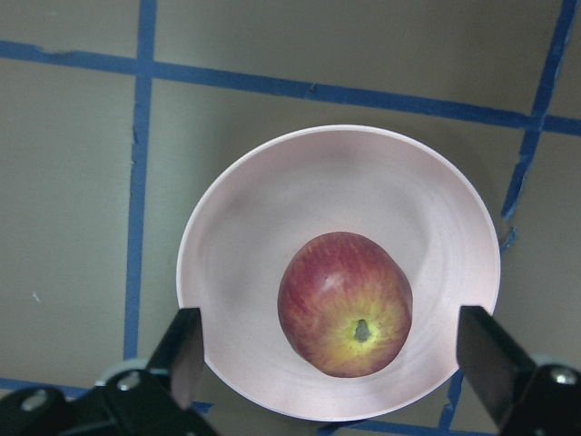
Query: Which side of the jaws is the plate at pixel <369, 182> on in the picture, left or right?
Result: Right.
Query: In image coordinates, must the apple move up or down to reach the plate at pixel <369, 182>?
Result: Up.
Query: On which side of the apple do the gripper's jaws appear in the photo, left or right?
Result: Left.
